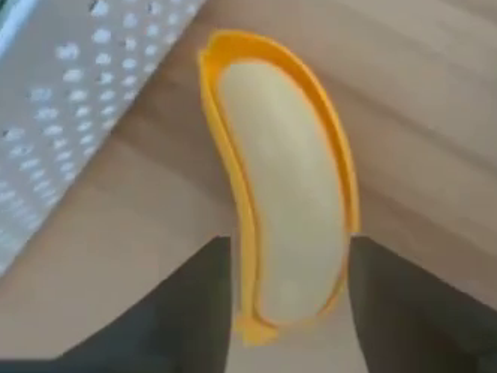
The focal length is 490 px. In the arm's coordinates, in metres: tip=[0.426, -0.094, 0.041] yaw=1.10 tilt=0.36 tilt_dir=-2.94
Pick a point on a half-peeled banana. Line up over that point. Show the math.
Half-peeled banana: pixel (283, 202)
Where the gripper would land: (309, 231)
Offset right in the picture ≈ -0.007 m
Offset up in the picture ≈ 0.008 m
Picture right, in the arm's axes = (cos(yaw), sin(yaw)) = (cos(1.10), sin(1.10)) = (0.454, 0.891)
Picture up, in the arm's axes = (-sin(yaw), cos(yaw)) = (-0.891, 0.454)
Move = offset right × picture right + offset up × picture up = -0.007 × (0.454, 0.891) + 0.008 × (-0.891, 0.454) = (-0.010, -0.003) m
Goal = tip + move = (0.426, -0.094) + (-0.010, -0.003) = (0.416, -0.097) m
Length of the move = √((-0.010)² + (-0.003)²) = 0.010 m
Lined up already (within 0.02 m)? 0.010 < 0.02, so yes
